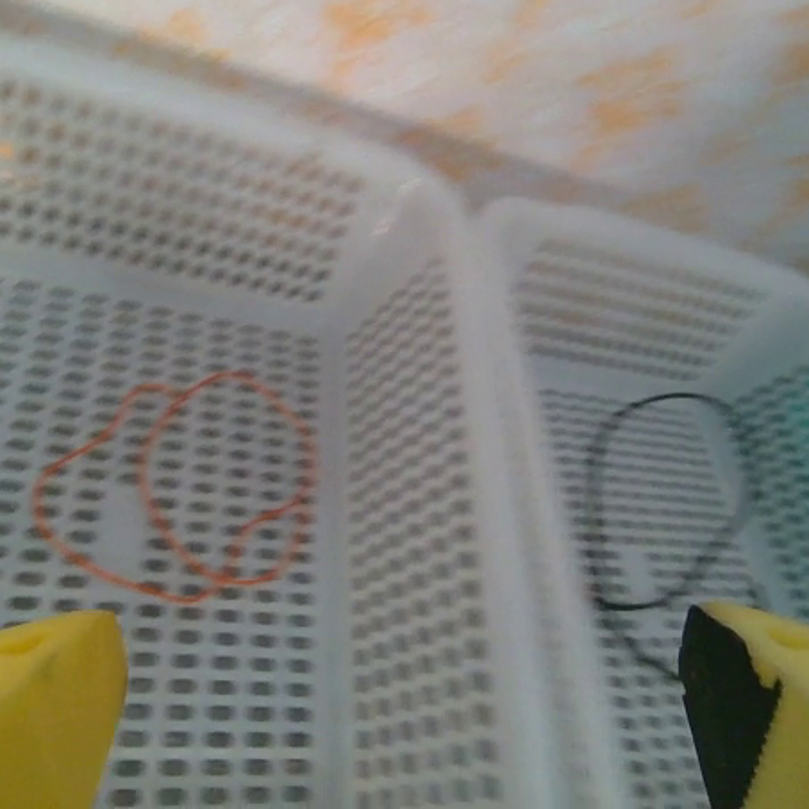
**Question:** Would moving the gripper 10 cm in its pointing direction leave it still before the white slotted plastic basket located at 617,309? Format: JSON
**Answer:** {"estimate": true}

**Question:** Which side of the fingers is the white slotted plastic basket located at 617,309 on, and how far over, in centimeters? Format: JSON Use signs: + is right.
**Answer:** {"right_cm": 13.0}

